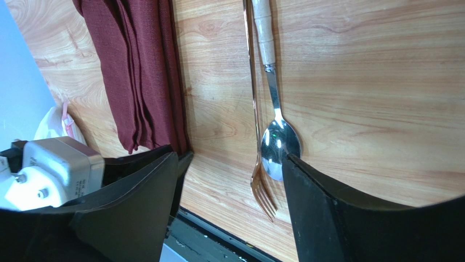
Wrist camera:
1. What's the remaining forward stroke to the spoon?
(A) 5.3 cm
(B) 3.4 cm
B
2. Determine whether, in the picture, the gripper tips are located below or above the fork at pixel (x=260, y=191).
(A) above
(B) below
A
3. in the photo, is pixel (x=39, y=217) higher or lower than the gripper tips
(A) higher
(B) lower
B
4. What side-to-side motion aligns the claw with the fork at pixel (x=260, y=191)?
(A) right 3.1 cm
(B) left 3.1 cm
A
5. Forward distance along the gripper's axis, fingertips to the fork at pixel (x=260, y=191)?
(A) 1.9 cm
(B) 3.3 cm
A
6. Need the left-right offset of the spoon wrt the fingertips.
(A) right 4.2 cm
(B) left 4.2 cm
A
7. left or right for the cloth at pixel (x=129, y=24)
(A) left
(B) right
A
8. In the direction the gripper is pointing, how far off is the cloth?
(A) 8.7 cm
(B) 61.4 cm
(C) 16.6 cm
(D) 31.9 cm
C
